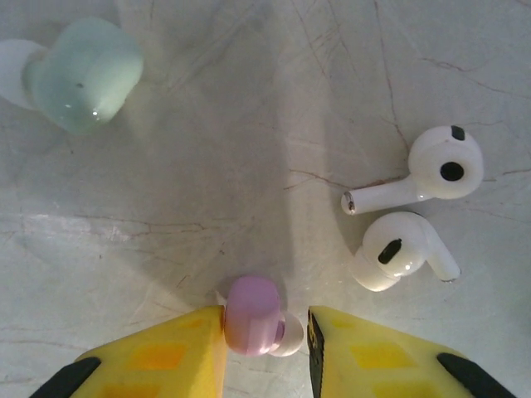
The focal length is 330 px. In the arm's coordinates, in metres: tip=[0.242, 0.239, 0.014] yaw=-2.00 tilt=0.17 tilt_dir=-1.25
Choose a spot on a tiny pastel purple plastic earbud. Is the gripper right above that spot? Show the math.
Tiny pastel purple plastic earbud: at (259, 329)
Where the gripper would land: (266, 323)
Error right in the picture ≈ -0.003 m
Error up in the picture ≈ 0.005 m
Picture right, in the arm's axes = (cos(yaw), sin(yaw)) = (cos(-2.00), sin(-2.00)) = (-0.416, -0.909)
Picture up, in the arm's axes = (-sin(yaw), cos(yaw)) = (0.909, -0.416)
Move = error right × picture right + error up × picture up = -0.003 × (-0.416, -0.909) + 0.005 × (0.909, -0.416) = (0.006, 0.001) m
Goal = tip + move = (0.242, 0.239) + (0.006, 0.001) = (0.248, 0.240) m
Distance to move = √(0.006² + 0.001²) = 0.006 m
Lined up (within 0.02 m)? 0.006 < 0.02, so yes
